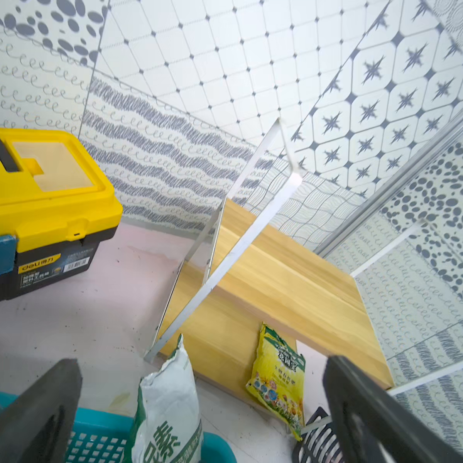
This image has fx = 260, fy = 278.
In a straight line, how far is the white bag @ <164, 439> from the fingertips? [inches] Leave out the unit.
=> 7.0
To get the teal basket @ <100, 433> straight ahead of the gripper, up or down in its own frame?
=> down
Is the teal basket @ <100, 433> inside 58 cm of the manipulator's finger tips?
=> Yep
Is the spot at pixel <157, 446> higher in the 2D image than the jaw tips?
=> Nope
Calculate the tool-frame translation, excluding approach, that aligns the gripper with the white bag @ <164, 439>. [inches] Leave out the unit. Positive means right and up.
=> [-1.3, -6.5]
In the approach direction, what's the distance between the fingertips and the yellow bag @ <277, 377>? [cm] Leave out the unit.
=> 22.9
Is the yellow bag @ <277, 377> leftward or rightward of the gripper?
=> right
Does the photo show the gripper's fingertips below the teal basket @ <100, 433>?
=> Nope
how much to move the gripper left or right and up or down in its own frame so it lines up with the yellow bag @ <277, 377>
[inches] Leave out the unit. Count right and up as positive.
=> [5.2, -13.2]
